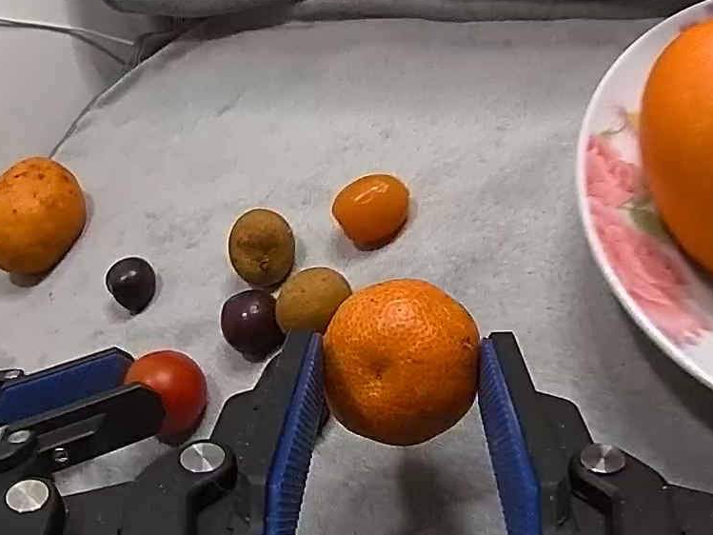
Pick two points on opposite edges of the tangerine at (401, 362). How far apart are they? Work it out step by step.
Real span ≈ 3.6 cm
Opposite edges: (401, 279), (401, 446)
Apparent span = 446 - 279 = 167 px
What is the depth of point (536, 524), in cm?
6.9
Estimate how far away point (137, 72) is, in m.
0.43
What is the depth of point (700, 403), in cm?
13.3
